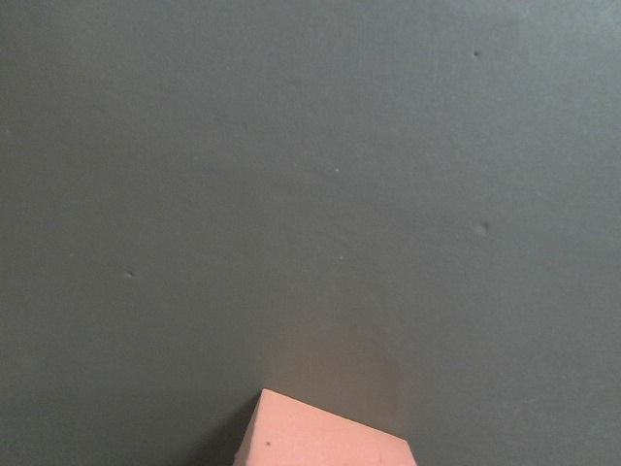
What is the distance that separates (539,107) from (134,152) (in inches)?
6.10

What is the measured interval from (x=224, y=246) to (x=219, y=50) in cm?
7.4

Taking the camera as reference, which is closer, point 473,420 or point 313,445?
point 313,445

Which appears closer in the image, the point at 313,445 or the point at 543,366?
the point at 313,445

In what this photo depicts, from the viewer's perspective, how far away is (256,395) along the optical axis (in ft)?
0.580

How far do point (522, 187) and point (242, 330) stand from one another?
0.121 meters

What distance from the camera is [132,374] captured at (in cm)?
17.6

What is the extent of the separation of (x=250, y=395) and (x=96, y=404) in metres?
0.060

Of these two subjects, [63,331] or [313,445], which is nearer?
[313,445]

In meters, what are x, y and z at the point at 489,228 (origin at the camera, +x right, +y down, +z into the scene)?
(0.069, -0.003, 0.174)

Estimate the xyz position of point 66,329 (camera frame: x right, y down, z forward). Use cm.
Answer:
(-9.5, 3.6, 17.5)

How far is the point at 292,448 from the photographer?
0.492 ft

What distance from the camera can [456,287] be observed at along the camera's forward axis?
0.576ft

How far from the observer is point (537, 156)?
0.173 m

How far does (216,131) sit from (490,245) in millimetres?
114

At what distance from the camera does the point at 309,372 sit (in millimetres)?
176

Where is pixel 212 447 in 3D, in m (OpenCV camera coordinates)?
(-0.039, 0.083, 0.178)

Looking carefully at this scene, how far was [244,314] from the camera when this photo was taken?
175 millimetres

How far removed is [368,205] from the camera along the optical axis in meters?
0.173

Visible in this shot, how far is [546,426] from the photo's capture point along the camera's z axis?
179 mm

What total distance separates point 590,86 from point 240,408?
0.602 ft
